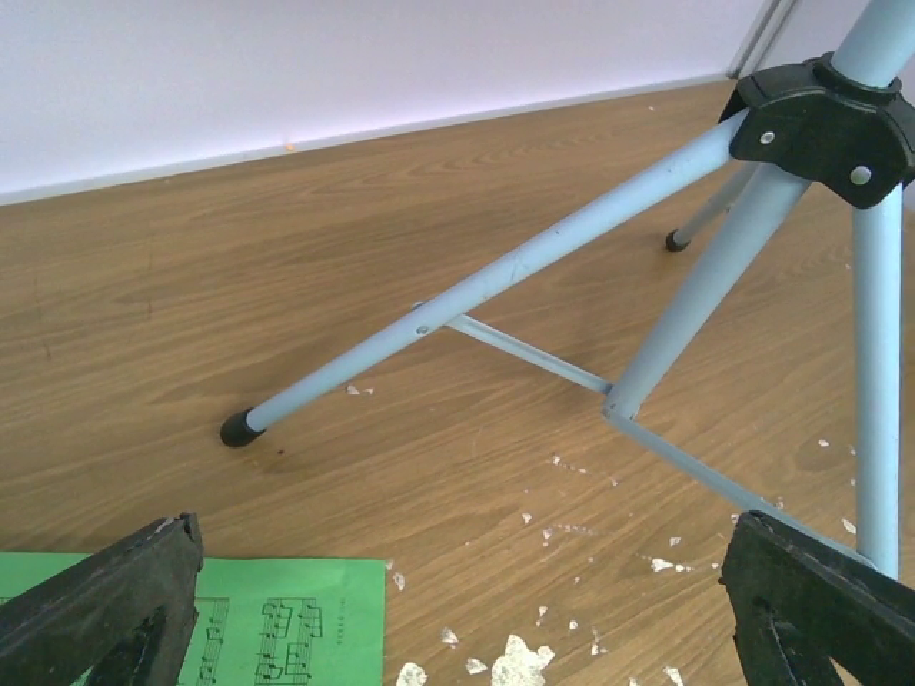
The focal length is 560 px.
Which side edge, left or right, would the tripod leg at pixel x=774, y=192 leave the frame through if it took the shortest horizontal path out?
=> right
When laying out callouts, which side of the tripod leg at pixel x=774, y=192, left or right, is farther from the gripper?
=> right
